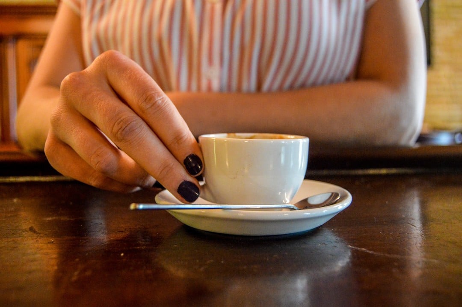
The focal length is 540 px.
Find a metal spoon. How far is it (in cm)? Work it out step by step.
Pixel: (298, 204)
Edges: (130, 208), (339, 197)
Apparent span = √((339 - 130)² + (208 - 197)²) = 209 px
Actual span ≈ 13.3 cm
Depth = focal length × actual span / apparent span = 540 × 13.3 / 209 = 34.4 cm
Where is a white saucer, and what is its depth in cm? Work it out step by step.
Pixel: (260, 216)
Edges: (156, 202), (350, 202)
Apparent span = 350 - 156 = 194 px
Actual span ≈ 10.7 cm
Depth = focal length × actual span / apparent span = 540 × 10.7 / 194 = 29.8 cm
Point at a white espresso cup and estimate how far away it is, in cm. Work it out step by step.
Pixel: (253, 167)
Edges: (204, 170), (306, 163)
Apparent span = √((306 - 204)² + (170 - 163)²) = 102 px
Actual span ≈ 6.5 cm
Depth = focal length × actual span / apparent span = 540 × 6.5 / 102 = 34.4 cm
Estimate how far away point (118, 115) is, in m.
0.346
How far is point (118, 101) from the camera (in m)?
0.355
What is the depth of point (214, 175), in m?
0.351
